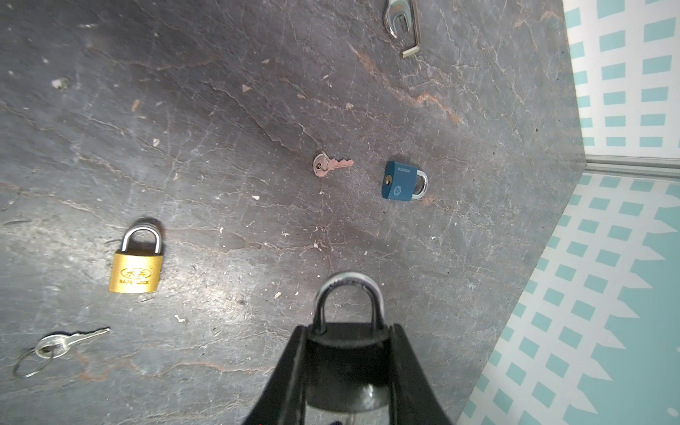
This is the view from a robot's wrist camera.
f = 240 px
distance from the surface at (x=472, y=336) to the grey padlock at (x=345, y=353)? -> ~47.9 cm
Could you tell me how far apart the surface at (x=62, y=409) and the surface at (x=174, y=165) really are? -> ~16.7 cm
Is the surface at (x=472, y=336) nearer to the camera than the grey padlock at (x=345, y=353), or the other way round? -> the grey padlock at (x=345, y=353)
